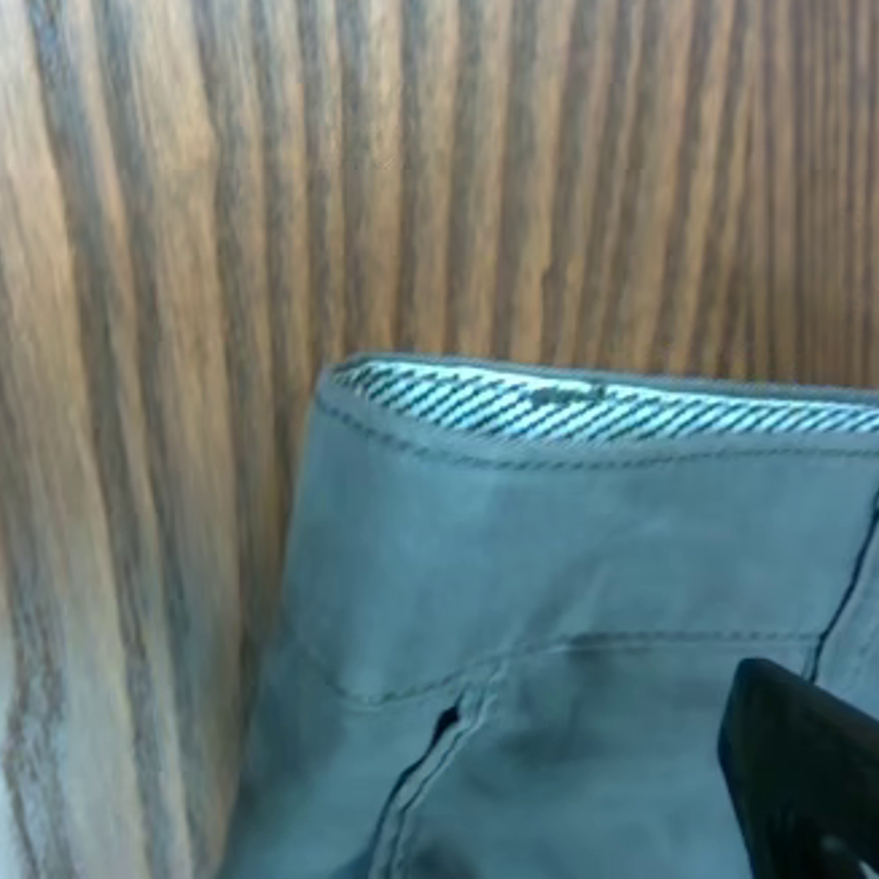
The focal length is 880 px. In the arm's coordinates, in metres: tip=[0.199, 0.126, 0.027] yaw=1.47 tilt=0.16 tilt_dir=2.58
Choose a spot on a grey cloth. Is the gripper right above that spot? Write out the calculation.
Grey cloth: pixel (544, 573)
Where the gripper would land: (304, 550)
Gap right in the image ≈ 0.036 m
Gap up in the image ≈ -0.003 m
Image right, in the arm's axes = (cos(yaw), sin(yaw)) = (cos(1.47), sin(1.47)) = (0.101, 0.995)
Image up, in the arm's axes = (-sin(yaw), cos(yaw)) = (-0.995, 0.101)
Move = gap right × image right + gap up × image up = 0.036 × (0.101, 0.995) + (-0.003) × (-0.995, 0.101) = (0.007, 0.036) m
New position = tip + move = (0.199, 0.126) + (0.007, 0.036) = (0.206, 0.162) m
Distance to move = √(0.007² + 0.036²) = 0.037 m
Lined up (within 0.02 m)? 0.037 ≥ 0.02, so no
